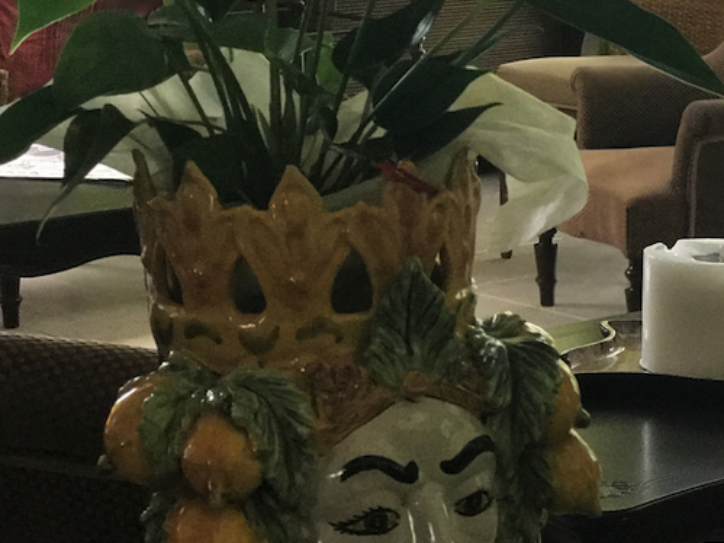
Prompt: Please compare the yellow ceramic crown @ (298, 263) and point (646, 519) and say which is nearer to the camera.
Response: The nearer one is the yellow ceramic crown @ (298, 263).

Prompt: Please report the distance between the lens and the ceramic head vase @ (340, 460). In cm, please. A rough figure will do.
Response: It's roughly 192 centimeters from the lens.

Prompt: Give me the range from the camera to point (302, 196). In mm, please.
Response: Estimated at 1910 millimeters.

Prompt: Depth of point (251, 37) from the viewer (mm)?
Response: It's about 1929 millimeters away.

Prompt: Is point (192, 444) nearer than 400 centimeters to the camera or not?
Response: Yes

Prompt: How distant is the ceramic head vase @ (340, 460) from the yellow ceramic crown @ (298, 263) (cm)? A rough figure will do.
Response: approx 13 centimeters

